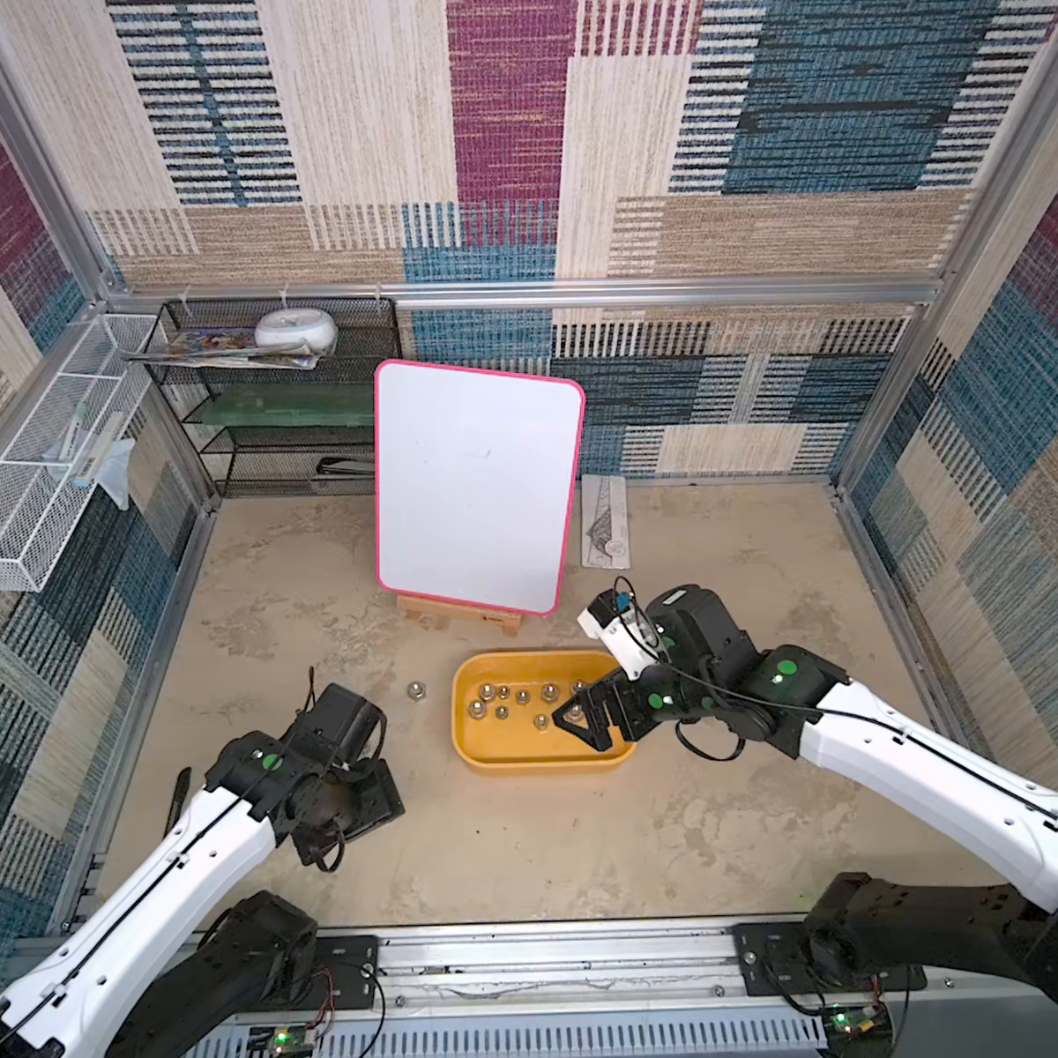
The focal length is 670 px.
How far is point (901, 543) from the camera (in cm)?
111.2
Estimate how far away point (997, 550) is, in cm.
89.7
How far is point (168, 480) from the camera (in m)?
1.15
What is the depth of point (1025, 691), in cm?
85.3
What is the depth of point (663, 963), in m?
0.77
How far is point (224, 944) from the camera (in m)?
0.61
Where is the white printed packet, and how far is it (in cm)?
(605, 495), 120.4 cm
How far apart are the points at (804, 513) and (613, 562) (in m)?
0.38
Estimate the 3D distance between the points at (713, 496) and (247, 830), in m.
0.97
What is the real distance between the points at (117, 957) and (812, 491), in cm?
120.7
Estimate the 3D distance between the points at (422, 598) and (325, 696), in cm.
38.7
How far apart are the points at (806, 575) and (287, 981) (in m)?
0.93
